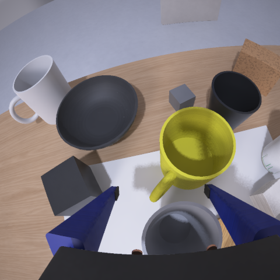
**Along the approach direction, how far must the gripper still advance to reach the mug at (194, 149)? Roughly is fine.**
~9 centimetres

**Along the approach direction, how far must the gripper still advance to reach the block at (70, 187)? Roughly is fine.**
~2 centimetres

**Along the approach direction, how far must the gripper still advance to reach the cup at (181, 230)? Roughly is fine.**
~3 centimetres

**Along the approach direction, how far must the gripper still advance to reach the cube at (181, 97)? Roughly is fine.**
~11 centimetres

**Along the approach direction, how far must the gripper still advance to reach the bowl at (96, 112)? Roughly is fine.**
~13 centimetres

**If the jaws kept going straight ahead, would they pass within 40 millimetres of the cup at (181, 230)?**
nope

